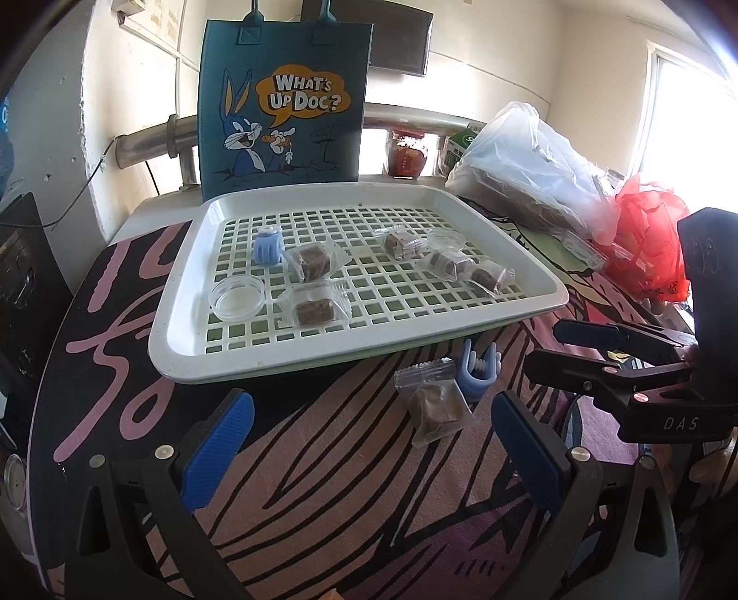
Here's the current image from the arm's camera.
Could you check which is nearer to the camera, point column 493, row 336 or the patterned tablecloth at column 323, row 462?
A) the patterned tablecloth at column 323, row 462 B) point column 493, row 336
A)
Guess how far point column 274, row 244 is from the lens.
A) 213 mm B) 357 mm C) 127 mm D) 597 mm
A)
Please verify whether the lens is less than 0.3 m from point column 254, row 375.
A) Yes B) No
A)
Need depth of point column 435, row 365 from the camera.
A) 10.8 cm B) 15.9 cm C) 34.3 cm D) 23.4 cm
B)
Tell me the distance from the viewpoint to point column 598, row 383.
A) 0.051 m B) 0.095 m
B)
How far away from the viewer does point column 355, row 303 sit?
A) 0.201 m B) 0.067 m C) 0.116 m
A)
